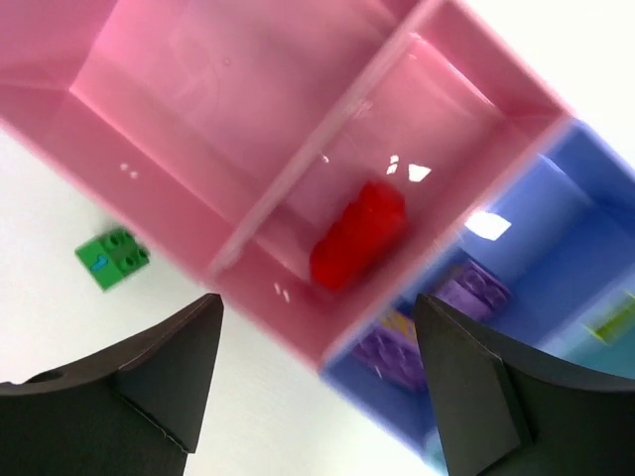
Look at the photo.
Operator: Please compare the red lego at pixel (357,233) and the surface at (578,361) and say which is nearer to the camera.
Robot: the red lego at pixel (357,233)
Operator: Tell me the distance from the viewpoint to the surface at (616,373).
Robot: about 23 cm
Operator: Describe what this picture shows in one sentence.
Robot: A gripper with two black fingers is above a white surface with a pink divided bin holding a red block, a blue bin holding purple blocks, and a small green block lying outside the bins.
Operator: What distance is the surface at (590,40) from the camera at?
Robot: about 21 cm
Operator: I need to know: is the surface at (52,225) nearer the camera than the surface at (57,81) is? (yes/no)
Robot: no
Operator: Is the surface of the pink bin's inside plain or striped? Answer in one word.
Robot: Plain
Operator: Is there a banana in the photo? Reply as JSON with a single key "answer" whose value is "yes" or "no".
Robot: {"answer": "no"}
